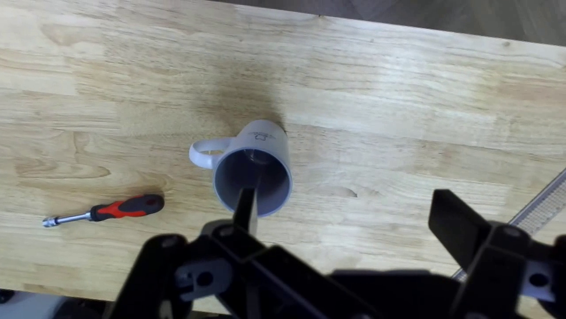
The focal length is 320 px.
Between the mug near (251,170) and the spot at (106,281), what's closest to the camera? The mug near (251,170).
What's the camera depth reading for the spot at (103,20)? 40.2 cm.
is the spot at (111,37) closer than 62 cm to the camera Yes.
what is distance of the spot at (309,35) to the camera 40.1 cm.
